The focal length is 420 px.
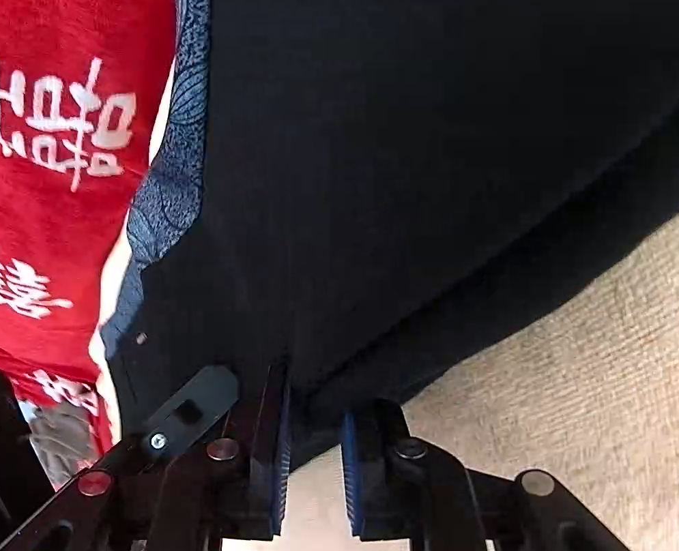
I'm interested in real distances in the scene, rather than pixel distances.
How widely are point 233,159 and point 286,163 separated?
2.4 centimetres

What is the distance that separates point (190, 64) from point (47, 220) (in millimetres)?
348

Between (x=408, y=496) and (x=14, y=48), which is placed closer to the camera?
(x=408, y=496)

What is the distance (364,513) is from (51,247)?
0.468m

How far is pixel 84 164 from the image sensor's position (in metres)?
0.302

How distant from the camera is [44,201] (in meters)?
0.333

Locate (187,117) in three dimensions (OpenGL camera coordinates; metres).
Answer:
(-0.052, 0.054, -0.130)

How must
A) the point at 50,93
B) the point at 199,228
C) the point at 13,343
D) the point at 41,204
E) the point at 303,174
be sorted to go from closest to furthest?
the point at 303,174, the point at 199,228, the point at 50,93, the point at 41,204, the point at 13,343

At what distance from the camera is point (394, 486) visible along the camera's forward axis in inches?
2.84

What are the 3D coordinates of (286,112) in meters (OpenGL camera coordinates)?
(-0.014, 0.045, -0.108)

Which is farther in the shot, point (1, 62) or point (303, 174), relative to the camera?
point (1, 62)

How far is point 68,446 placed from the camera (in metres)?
1.215

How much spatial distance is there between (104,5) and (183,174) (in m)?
0.143

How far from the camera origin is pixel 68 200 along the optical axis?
1.130 ft

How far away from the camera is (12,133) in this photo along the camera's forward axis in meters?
0.245

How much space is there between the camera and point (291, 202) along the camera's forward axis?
118 millimetres

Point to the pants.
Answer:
(458, 71)

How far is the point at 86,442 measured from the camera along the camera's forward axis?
120.6cm
